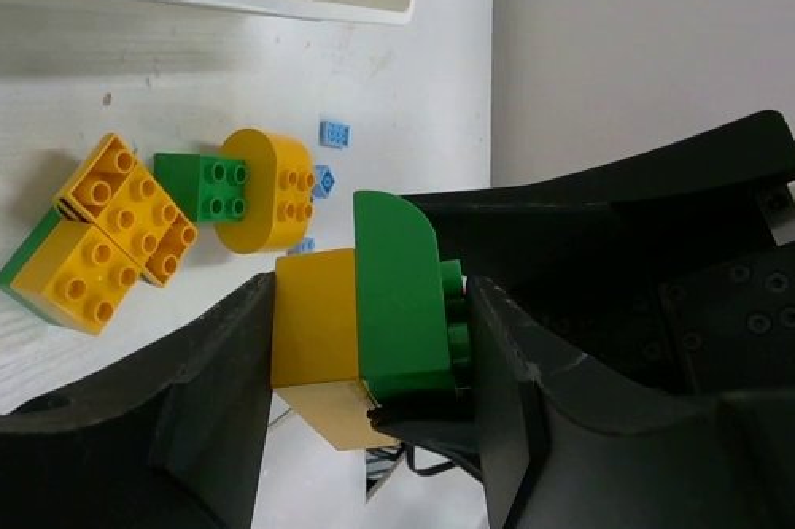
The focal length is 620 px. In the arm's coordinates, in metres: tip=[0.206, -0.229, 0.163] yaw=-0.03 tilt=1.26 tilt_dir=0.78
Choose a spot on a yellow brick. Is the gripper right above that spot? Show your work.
Yellow brick: pixel (112, 191)
Spot straight below the gripper: (382, 287)
Offset right in the picture ≈ 0.036 m, ignoring height (the point only appears left of the landing spot because of the viewpoint)
Offset up in the picture ≈ 0.016 m
Picture right, in the arm's axes = (cos(yaw), sin(yaw)) = (cos(-0.03), sin(-0.03)) = (1.000, -0.030)
Picture up, in the arm's axes = (-sin(yaw), cos(yaw)) = (0.030, 1.000)
Move = offset right · picture right + offset up · picture up = 0.036 · (1.000, -0.030) + 0.016 · (0.030, 1.000) = (0.036, 0.015) m
New position = tip + move = (0.206, -0.229) + (0.036, 0.015) = (0.242, -0.214) m
Distance to move = √(0.036² + 0.015²) = 0.039 m
Lined up (within 0.02 m)? 0.039 ≥ 0.02, so no
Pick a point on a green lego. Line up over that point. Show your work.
Green lego: pixel (204, 186)
Spot straight below the gripper: (382, 287)
Offset right in the picture ≈ 0.087 m, ignoring height (the point only appears left of the landing spot because of the viewpoint)
Offset up in the picture ≈ 0.015 m
Picture right, in the arm's axes = (cos(yaw), sin(yaw)) = (cos(-0.03), sin(-0.03)) = (1.000, -0.030)
Picture up, in the arm's axes = (-sin(yaw), cos(yaw)) = (0.030, 1.000)
Move = offset right · picture right + offset up · picture up = 0.087 · (1.000, -0.030) + 0.015 · (0.030, 1.000) = (0.087, 0.012) m
New position = tip + move = (0.206, -0.229) + (0.087, 0.012) = (0.293, -0.217) m
Distance to move = √(0.087² + 0.012²) = 0.088 m
Lined up to begin with (within 0.02 m)? 0.088 ≥ 0.02, so no
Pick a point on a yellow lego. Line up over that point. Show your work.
Yellow lego: pixel (282, 180)
Spot straight below the gripper: (382, 287)
Offset right in the picture ≈ 0.120 m, ignoring height (the point only appears left of the landing spot because of the viewpoint)
Offset up in the picture ≈ 0.016 m
Picture right, in the arm's axes = (cos(yaw), sin(yaw)) = (cos(-0.03), sin(-0.03)) = (1.000, -0.030)
Picture up, in the arm's axes = (-sin(yaw), cos(yaw)) = (0.030, 1.000)
Move = offset right · picture right + offset up · picture up = 0.120 · (1.000, -0.030) + 0.016 · (0.030, 1.000) = (0.120, 0.012) m
New position = tip + move = (0.206, -0.229) + (0.120, 0.012) = (0.326, -0.217) m
Distance to move = √(0.120² + 0.012²) = 0.121 m
Lined up to begin with (within 0.02 m)? 0.121 ≥ 0.02, so no
